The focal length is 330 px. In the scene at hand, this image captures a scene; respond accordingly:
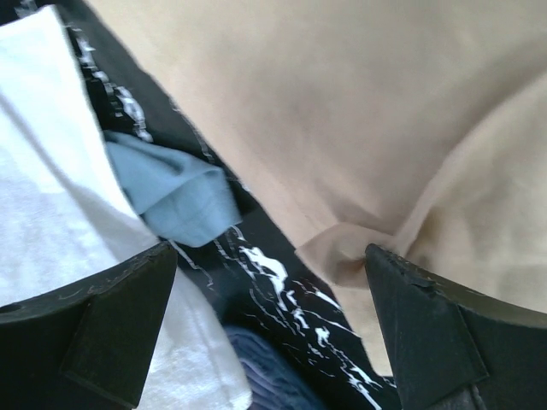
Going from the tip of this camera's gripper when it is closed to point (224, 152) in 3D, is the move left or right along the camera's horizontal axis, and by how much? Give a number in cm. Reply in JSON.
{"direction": "left", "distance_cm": 2.8}

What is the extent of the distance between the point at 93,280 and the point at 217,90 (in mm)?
118

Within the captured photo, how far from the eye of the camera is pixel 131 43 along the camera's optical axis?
0.194m

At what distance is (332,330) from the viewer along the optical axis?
8.90 inches

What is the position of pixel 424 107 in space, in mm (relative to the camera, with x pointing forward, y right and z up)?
(122, 55, 37)

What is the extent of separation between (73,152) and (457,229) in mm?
257

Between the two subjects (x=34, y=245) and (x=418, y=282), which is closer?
(x=418, y=282)

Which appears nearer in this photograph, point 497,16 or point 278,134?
point 497,16

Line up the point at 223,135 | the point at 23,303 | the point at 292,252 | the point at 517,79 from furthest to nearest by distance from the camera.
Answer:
the point at 292,252, the point at 223,135, the point at 517,79, the point at 23,303

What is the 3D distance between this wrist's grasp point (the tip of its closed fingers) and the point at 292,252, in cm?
6.2

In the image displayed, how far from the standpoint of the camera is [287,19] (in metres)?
0.136

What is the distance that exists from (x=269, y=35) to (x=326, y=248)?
99 mm

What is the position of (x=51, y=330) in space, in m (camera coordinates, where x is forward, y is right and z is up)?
(0.067, -0.045, -0.025)

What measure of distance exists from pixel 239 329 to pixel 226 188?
0.135m

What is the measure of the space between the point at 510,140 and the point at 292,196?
0.102 metres

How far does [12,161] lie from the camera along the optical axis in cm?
23.5

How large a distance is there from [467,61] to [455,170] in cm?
3.6

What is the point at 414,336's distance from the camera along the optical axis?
9.8cm

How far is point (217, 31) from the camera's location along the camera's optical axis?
159mm

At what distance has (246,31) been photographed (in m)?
0.150

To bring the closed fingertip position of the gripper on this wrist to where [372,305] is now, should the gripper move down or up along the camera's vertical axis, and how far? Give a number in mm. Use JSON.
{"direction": "down", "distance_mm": 29}

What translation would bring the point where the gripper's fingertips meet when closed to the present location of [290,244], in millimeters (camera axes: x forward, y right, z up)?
(58, 11, -3)

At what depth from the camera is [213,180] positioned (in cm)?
21.2

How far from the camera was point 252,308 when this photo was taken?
278 mm

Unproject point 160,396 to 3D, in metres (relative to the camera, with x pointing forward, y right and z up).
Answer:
(0.201, -0.070, -0.115)

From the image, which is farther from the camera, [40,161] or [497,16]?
[40,161]

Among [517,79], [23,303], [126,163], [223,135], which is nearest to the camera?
[23,303]
